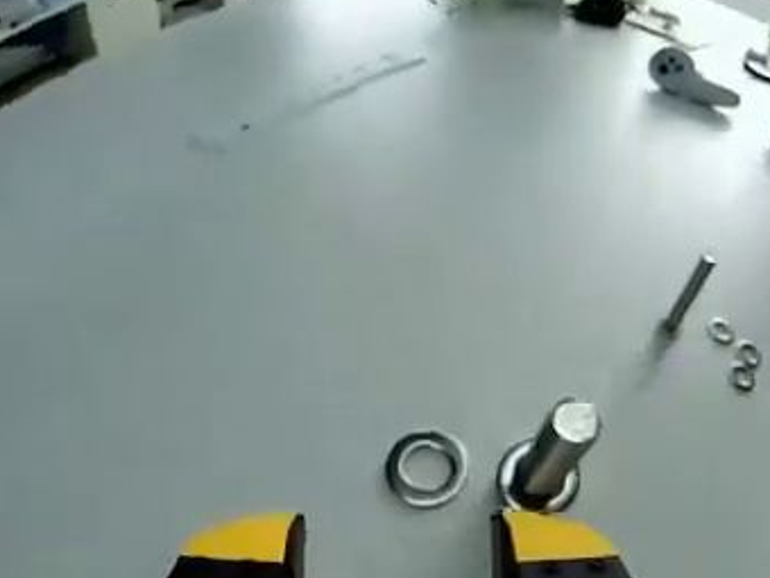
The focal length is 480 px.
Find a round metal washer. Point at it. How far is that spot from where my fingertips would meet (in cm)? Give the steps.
Where the fingertips would meet: at (380, 489), depth ≈ 12.4 cm
Round metal washer: at (426, 440), depth ≈ 21.0 cm
Ahead = object depth - fingertip depth = 21.0 - 12.4 = 8.6 cm
Right of the fingertips ≈ 1.9 cm
Down from the fingertips ≈ 1.1 cm
Distance = √(ahead² + right² + down²) = √(8.6² + 1.9² + 1.1²) = 8.9 cm
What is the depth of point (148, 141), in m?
0.41
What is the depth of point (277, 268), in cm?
28.5
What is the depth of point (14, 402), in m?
0.22
